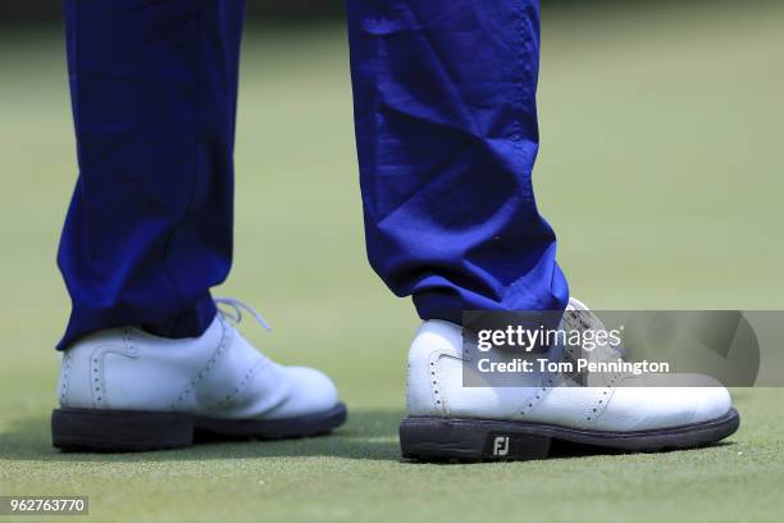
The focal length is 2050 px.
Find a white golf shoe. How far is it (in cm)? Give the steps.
Location: (548, 408)
Edges: (408, 400), (738, 418)
Size in pixels = sqrt((738 - 408)**2 + (418 - 400)**2) = 330 px
True size ~ 28.9 cm
Distance = focal length * true size / size in pixels = 2050 * 28.9 / 330 = 179.5 cm
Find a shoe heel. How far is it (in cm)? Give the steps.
Location: (469, 440)
Edges: (400, 436), (548, 445)
Size in pixels = sqrt((548 - 400)**2 + (445 - 436)**2) = 148 px
True size ~ 12.8 cm
Distance = focal length * true size / size in pixels = 2050 * 12.8 / 148 = 177.3 cm
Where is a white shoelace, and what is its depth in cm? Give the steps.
Location: (238, 310)
Edges: (213, 299), (270, 327)
Size in pixels = sqrt((270 - 213)**2 + (327 - 299)**2) = 64 px
True size ~ 6.9 cm
Distance = focal length * true size / size in pixels = 2050 * 6.9 / 64 = 221.0 cm
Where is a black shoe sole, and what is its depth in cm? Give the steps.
Location: (543, 437)
Edges: (400, 440), (735, 430)
Size in pixels = sqrt((735 - 400)**2 + (440 - 430)**2) = 335 px
True size ~ 29.1 cm
Distance = focal length * true size / size in pixels = 2050 * 29.1 / 335 = 178.1 cm
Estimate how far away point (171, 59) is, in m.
1.996
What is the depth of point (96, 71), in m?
1.962
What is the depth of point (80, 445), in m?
1.955
